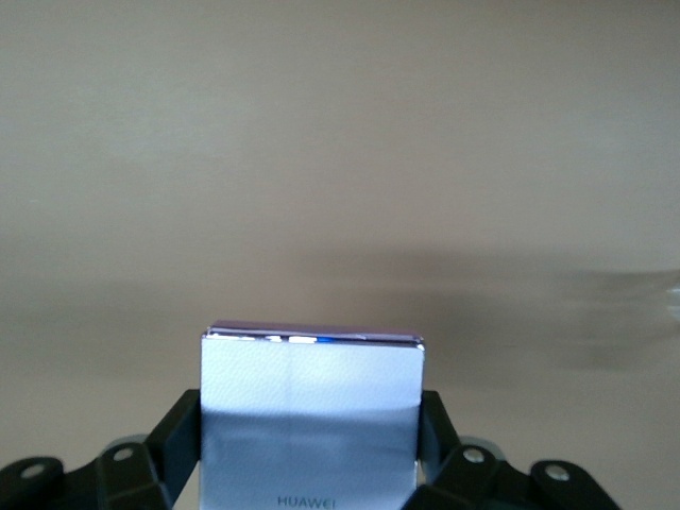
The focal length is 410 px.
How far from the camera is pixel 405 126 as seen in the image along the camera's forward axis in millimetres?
374

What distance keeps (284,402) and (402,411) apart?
0.132ft

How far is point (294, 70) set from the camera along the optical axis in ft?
1.19

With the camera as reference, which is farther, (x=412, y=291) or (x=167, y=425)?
(x=412, y=291)

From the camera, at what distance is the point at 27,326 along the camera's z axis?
39.4cm

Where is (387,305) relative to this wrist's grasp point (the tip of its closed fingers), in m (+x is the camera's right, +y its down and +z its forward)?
(0.054, -0.012, 0.239)

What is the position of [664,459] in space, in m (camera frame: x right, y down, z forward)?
(0.349, 0.220, 0.443)

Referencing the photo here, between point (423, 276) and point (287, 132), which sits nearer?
point (287, 132)

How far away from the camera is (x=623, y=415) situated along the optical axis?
0.43 m

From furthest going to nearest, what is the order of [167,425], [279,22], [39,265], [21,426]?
[21,426] → [39,265] → [279,22] → [167,425]

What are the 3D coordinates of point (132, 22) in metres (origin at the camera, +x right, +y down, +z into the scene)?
(-0.182, -0.202, 0.352)

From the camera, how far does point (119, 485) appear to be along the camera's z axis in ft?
0.32

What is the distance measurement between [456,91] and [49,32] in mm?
359

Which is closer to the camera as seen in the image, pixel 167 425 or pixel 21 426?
pixel 167 425

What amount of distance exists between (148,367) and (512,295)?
36.7cm

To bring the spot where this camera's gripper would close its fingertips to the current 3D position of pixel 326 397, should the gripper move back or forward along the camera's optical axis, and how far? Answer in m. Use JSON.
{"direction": "back", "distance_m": 0.025}

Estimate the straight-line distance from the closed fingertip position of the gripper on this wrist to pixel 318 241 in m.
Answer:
0.24

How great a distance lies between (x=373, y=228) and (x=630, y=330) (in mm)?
285

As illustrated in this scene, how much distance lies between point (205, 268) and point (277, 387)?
27.5 centimetres

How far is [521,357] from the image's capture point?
0.42 m

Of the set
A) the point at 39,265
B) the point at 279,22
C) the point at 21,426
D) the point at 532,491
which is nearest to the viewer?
the point at 532,491

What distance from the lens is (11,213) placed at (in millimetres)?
376

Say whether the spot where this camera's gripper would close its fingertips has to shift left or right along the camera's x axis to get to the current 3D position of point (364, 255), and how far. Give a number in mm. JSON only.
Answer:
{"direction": "right", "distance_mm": 32}

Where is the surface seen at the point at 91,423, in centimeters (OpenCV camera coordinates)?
(-25.5, 17.0, 41.4)

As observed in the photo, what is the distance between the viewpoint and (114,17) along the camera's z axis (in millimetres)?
351

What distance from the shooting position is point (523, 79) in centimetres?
37.0

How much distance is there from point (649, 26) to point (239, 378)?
17.98 inches
